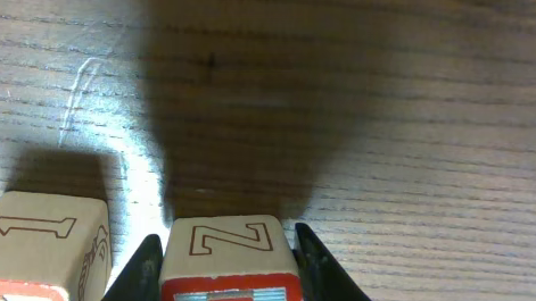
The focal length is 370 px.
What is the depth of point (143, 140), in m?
0.093
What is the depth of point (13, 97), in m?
0.089
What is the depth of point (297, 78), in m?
0.085
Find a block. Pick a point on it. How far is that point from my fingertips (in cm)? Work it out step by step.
Where the fingertips would meet: pixel (216, 263), depth ~ 9.5 cm
Block: pixel (229, 273), depth ~ 7.8 cm
Forward = object depth - fingertip depth = 7.8 - 9.5 = -1.7 cm
Right of the fingertips ~ 0.3 cm
Down from the fingertips ~ -0.4 cm
Total distance = sqrt(forward**2 + right**2 + down**2) = sqrt((-1.7)**2 + 0.3**2 + (-0.4)**2) = 1.8 cm
